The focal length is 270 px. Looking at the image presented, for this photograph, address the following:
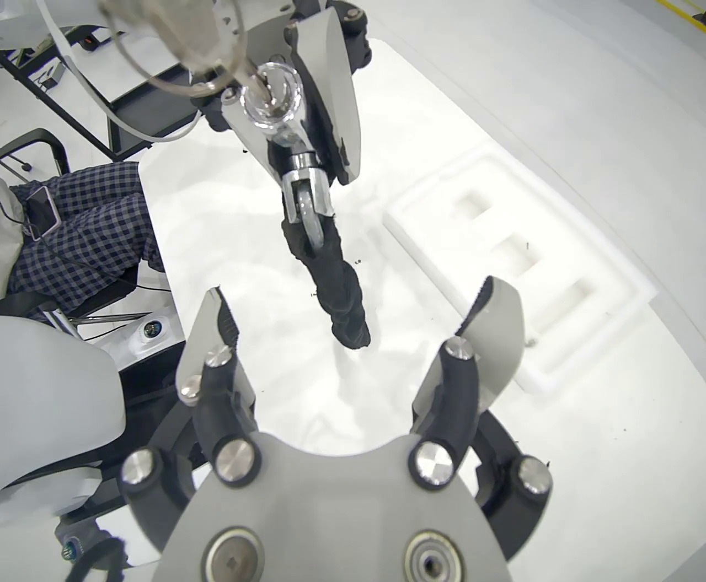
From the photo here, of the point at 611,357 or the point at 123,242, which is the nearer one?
the point at 611,357

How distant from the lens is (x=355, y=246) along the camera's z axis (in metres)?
0.414

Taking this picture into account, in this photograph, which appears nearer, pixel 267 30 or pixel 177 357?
pixel 267 30

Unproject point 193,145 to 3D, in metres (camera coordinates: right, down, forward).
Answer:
(-0.315, -0.285, 0.537)

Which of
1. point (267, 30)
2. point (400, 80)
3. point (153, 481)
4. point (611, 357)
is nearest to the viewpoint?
point (153, 481)

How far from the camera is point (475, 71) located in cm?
126.7

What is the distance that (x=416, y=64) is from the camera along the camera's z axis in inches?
52.60

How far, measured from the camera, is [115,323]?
0.804 m

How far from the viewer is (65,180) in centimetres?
62.6

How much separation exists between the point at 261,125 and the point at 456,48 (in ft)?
6.064

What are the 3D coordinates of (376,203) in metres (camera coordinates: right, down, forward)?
(0.052, -0.129, 0.432)

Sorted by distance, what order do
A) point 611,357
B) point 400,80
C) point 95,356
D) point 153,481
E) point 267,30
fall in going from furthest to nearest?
point 400,80 > point 95,356 > point 611,357 > point 267,30 > point 153,481

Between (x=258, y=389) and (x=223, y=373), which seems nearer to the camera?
(x=223, y=373)

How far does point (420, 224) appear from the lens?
0.373 meters

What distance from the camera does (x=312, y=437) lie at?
0.338m

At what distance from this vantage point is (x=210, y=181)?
1.631 feet

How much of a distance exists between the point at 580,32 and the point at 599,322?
1.974m

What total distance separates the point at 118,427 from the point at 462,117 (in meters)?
0.736

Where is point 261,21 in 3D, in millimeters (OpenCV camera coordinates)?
(-39, -123, 116)

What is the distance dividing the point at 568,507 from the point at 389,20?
221.6 centimetres

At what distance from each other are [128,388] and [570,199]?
1629 mm

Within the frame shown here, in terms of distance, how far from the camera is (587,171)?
3.353ft

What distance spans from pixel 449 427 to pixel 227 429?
0.184 ft
